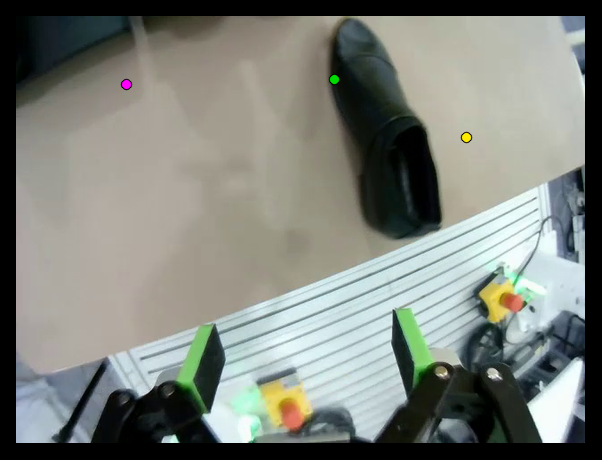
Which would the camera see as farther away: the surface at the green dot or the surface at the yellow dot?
Between the surface at the green dot and the surface at the yellow dot, the object deeper in the scene is the surface at the yellow dot.
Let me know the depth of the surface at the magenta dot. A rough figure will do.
From the lens, the surface at the magenta dot is about 31 cm away.
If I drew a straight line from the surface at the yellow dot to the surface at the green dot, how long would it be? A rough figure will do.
The actual distance between the surface at the yellow dot and the surface at the green dot is close to 22 cm.
